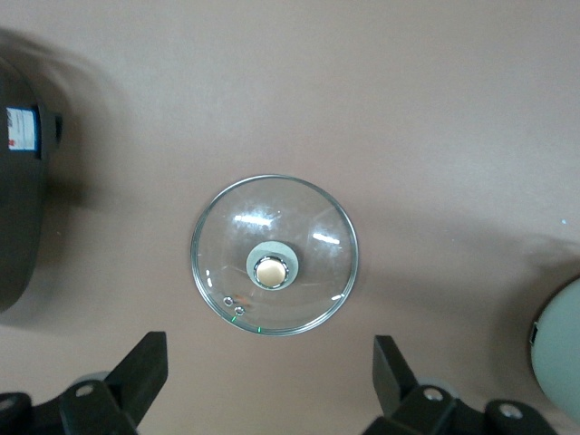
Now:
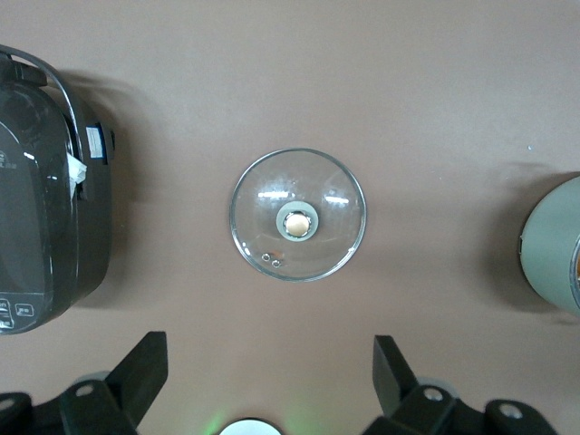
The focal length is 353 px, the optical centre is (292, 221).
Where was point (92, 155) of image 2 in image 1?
[17, 146]
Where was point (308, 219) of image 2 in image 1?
[285, 267]
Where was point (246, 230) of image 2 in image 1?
[210, 263]
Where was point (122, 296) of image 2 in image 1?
[47, 317]
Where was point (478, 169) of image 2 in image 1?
[498, 235]
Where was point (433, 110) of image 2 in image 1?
[458, 157]
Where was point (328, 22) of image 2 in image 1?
[350, 29]
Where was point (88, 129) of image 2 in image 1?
[14, 111]
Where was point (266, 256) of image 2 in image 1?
[229, 299]
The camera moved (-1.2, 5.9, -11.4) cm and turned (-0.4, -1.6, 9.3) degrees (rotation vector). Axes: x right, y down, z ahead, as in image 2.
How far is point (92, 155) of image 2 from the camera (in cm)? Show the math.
Same point in image 1: (17, 146)
Lens distortion: small
Corrected for the turn = (17, 146) rotated by (0.4, 1.6, -9.3) degrees = (24, 189)
Shift in x = 24 - 92 = -68 px
Pixels from centre = 24 - 292 = -268 px
Depth = (focal length * move right - pixels from centre * move ahead) / shift = (353 * (-1.2) - (-268) * (-11.4)) / (-68) = (-423.6 - 3055.2) / (-68) = -3478.8 / (-68) = 51.2 cm
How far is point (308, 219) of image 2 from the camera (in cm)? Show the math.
Same point in image 1: (285, 267)
Lens distortion: small
Corrected for the turn = (285, 267) rotated by (0.4, 1.6, -9.3) degrees = (302, 264)
Shift in y = 264 - 219 = 45 px
Pixels from centre = 264 - 221 = 43 px
Depth = (focal length * move down - pixels from centre * move ahead) / shift = (353 * 5.9 - 43 * (-11.4)) / 45 = (2082.7 - (-490.2)) / 45 = 2572.9 / 45 = 57.2 cm
